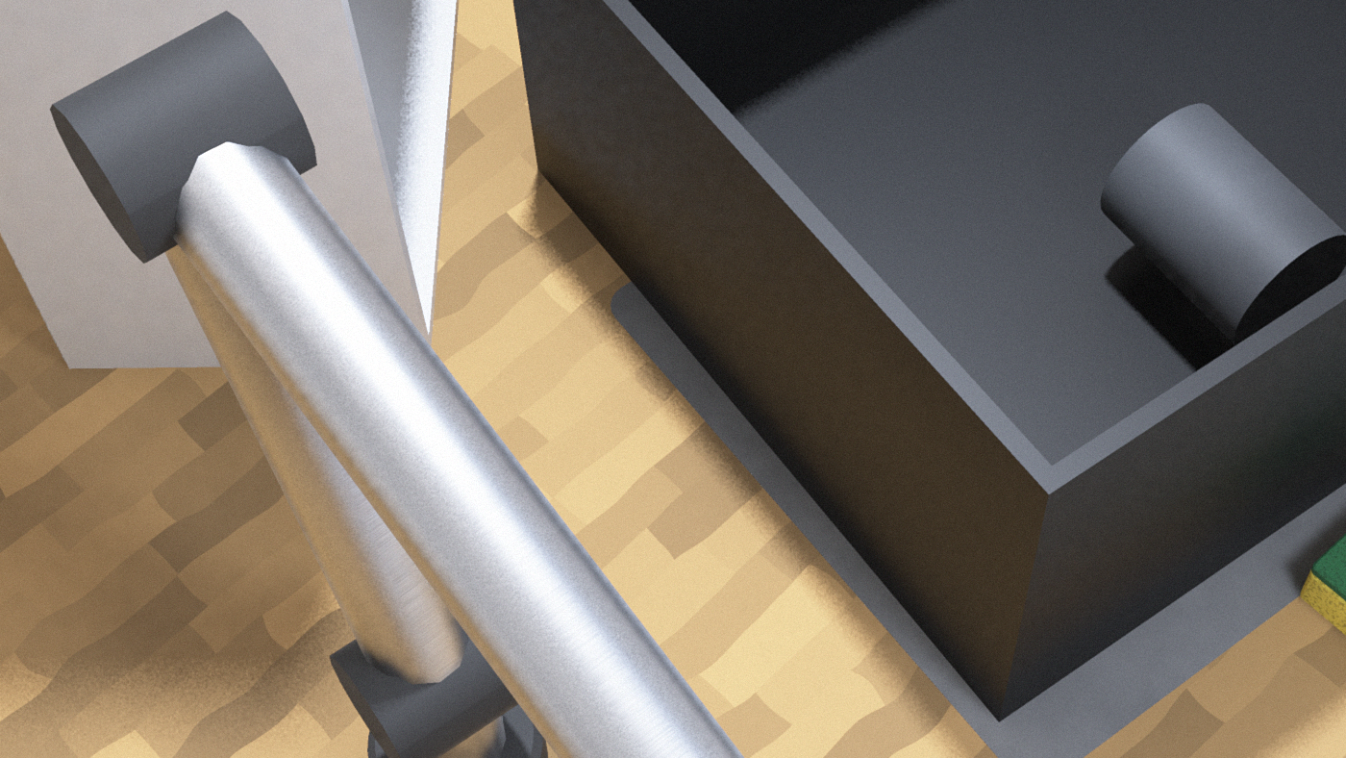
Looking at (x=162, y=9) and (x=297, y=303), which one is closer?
(x=297, y=303)

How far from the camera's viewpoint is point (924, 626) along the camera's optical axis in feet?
3.462

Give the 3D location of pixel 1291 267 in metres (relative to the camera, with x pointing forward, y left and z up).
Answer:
(1.054, -0.294, 0.053)

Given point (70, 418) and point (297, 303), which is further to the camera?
point (70, 418)

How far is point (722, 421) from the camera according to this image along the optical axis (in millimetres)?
1126

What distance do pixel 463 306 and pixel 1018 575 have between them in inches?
14.85

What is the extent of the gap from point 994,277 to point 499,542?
533 millimetres

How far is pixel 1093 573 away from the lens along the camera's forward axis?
0.955 metres

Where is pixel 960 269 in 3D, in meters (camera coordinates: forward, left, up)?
(1.166, -0.152, 0.057)

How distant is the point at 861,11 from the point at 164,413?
1.477ft

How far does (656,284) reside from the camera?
1.139 m

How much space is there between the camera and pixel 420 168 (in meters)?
1.207

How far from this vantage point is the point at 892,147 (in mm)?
1211

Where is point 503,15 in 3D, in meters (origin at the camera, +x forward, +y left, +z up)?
(1.276, 0.098, 0.209)

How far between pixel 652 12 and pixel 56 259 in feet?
1.079

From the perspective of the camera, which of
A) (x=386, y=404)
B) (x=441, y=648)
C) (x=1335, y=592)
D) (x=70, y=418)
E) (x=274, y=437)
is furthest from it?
(x=70, y=418)

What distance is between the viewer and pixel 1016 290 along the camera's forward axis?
1.158m

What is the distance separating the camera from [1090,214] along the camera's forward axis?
46.53 inches

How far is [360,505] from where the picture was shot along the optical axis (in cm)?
84.3

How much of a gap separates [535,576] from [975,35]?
2.146 ft

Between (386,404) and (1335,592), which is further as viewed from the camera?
(1335,592)

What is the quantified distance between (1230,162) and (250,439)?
0.508 m

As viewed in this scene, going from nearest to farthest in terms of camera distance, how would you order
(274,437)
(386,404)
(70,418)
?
(386,404), (274,437), (70,418)
